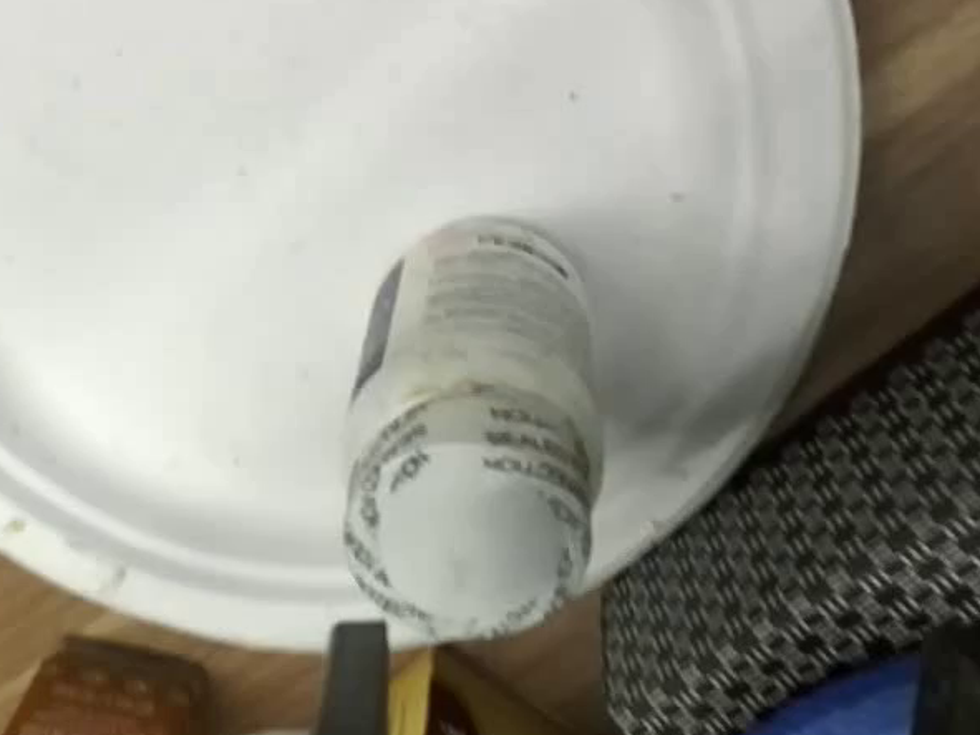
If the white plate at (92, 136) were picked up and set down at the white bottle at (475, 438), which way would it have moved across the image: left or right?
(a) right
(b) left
a
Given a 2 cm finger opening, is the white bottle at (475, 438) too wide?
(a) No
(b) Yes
b
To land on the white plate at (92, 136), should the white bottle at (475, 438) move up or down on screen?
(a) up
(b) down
a
